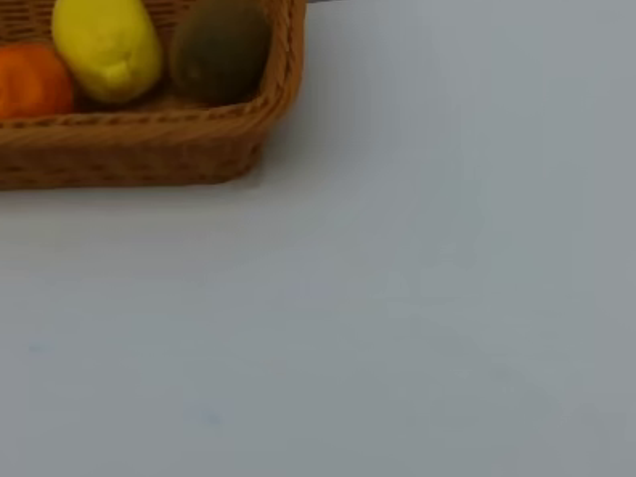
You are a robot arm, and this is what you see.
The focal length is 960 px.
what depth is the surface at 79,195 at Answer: 55.0cm
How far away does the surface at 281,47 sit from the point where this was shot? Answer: 54.0cm
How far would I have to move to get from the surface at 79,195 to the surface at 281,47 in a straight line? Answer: 14.2cm
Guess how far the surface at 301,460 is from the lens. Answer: 42.7cm
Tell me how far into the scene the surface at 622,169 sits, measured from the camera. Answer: 54.1cm
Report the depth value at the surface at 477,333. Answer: 46.9cm
